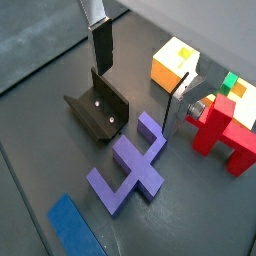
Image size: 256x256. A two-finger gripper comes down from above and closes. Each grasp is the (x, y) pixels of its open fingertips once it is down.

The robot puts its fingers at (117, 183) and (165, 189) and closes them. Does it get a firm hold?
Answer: Yes

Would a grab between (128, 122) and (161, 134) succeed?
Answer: No

